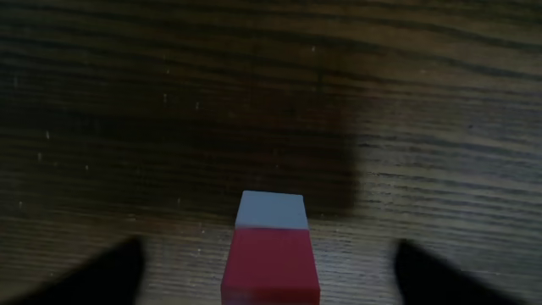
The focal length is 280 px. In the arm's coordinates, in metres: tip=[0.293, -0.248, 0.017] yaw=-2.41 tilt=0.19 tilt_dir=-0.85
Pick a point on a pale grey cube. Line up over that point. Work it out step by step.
Pale grey cube: pixel (271, 210)
Going straight down, the gripper lands at: (267, 217)
Offset right in the image ≈ 0.002 m
Offset up in the image ≈ 0.011 m
Image right, in the arm's axes = (cos(yaw), sin(yaw)) = (cos(-2.41), sin(-2.41)) = (-0.744, -0.668)
Image up, in the arm's axes = (-sin(yaw), cos(yaw)) = (0.668, -0.744)
Move = offset right · image right + offset up · image up = 0.002 · (-0.744, -0.668) + 0.011 · (0.668, -0.744) = (0.006, -0.010) m
New position = tip + move = (0.293, -0.248) + (0.006, -0.010) = (0.299, -0.258) m
Length of the move = √(0.006² + (-0.010)²) = 0.012 m
Already lined up (within 0.02 m)? 0.012 < 0.02, so yes
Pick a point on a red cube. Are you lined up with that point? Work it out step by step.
Red cube: pixel (271, 275)
Going straight down, the gripper lands at: (267, 217)
Offset right in the image ≈ 0.002 m
Offset up in the image ≈ 0.009 m, after correcting for the viewing angle (in raw pixels, the point is below the landing spot)
Image right, in the arm's axes = (cos(yaw), sin(yaw)) = (cos(-2.41), sin(-2.41)) = (-0.744, -0.668)
Image up, in the arm's axes = (-sin(yaw), cos(yaw)) = (0.668, -0.744)
Move = offset right · image right + offset up · image up = 0.002 · (-0.744, -0.668) + 0.009 · (0.668, -0.744) = (0.005, -0.008) m
New position = tip + move = (0.293, -0.248) + (0.005, -0.008) = (0.298, -0.256) m
Length of the move = √(0.005² + (-0.008)²) = 0.009 m
Lined up (within 0.02 m)? 0.009 < 0.02, so yes
